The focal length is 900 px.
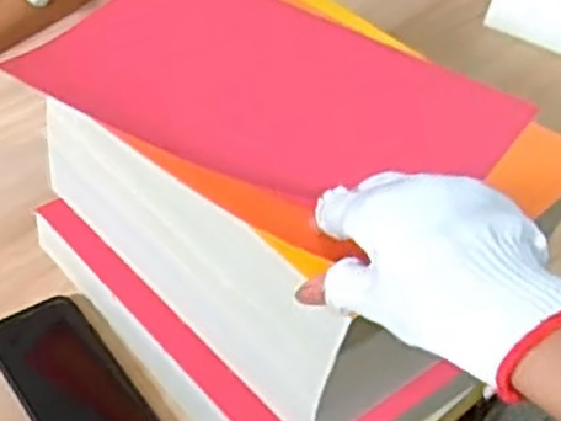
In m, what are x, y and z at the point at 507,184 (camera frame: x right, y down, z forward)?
(0.141, -0.015, 0.637)

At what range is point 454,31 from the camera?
103.1cm

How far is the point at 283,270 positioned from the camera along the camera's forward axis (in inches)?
20.83

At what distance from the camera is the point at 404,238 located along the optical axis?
17.74 inches

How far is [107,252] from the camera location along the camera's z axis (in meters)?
0.67

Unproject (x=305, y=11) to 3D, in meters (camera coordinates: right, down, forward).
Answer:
(0.014, -0.145, 0.703)

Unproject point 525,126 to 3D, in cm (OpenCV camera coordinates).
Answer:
(15.2, -5.2, 64.4)

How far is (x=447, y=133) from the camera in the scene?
25.72 inches

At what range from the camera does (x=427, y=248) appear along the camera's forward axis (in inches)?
17.36

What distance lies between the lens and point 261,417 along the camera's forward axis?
58.9cm

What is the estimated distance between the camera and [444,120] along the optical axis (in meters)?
0.66

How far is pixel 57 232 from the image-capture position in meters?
0.68
